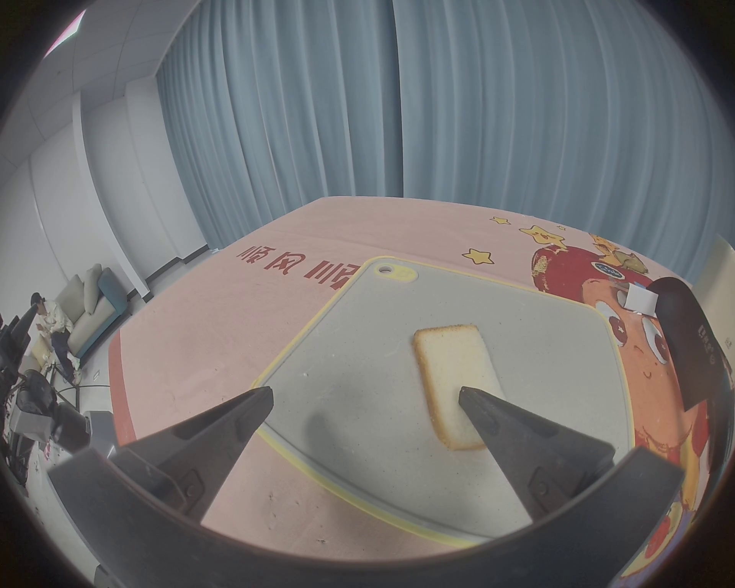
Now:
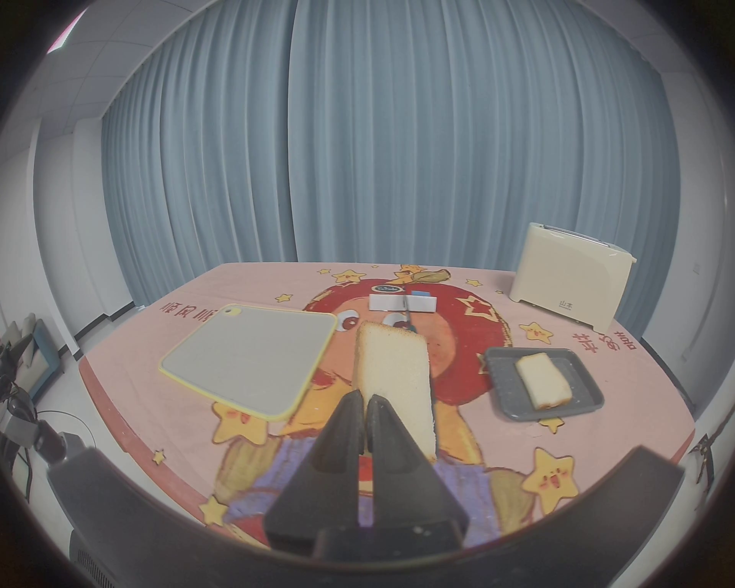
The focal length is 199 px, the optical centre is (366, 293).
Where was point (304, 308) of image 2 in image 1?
[535, 284]
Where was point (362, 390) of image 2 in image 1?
moved
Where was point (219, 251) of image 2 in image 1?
[302, 189]
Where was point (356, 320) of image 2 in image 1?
[623, 326]
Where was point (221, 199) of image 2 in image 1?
[305, 130]
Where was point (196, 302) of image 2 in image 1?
[301, 247]
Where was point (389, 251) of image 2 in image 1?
[518, 205]
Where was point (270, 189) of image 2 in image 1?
[372, 114]
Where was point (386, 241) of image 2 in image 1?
[520, 194]
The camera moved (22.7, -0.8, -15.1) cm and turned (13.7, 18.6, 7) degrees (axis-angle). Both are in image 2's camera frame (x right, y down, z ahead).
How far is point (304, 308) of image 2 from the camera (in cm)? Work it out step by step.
In image 1: (535, 284)
Lens distortion: too large to triangulate
Estimated depth ≈ 36.2 cm
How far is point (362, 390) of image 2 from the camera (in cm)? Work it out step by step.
In image 1: it moved, so can't triangulate
Estimated depth ≈ 8.5 cm
